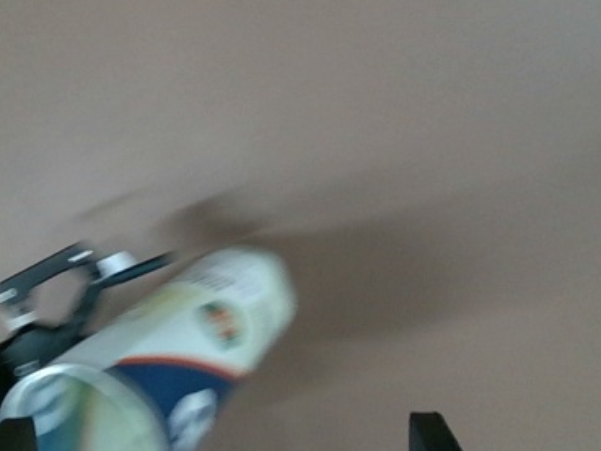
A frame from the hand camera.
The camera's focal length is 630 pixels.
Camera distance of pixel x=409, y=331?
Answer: I'd say 42.9 centimeters.
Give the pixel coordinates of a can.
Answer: x=170, y=372
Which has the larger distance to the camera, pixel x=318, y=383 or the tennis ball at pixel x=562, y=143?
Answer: I don't see a tennis ball.
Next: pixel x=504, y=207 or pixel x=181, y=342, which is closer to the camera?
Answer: I'd say pixel x=181, y=342.
